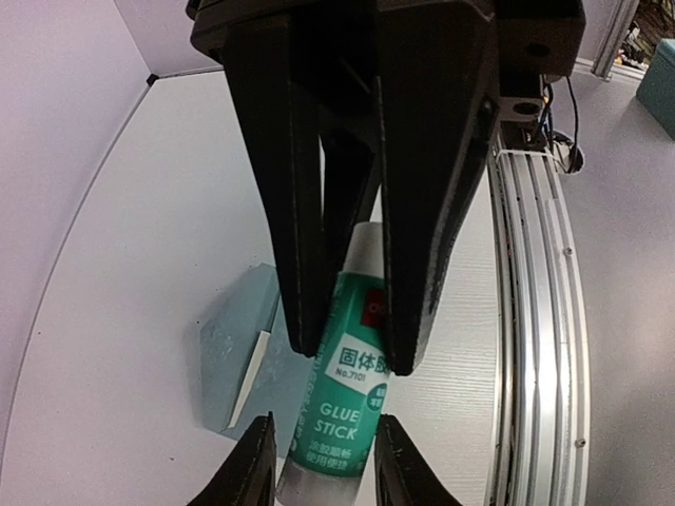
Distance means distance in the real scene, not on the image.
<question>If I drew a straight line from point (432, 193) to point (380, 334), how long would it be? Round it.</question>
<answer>4 cm</answer>
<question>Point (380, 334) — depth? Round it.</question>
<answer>8 cm</answer>
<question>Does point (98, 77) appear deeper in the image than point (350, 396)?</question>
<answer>Yes</answer>
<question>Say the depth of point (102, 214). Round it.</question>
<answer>55 cm</answer>
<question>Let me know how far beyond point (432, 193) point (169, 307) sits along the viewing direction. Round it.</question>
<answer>39 cm</answer>
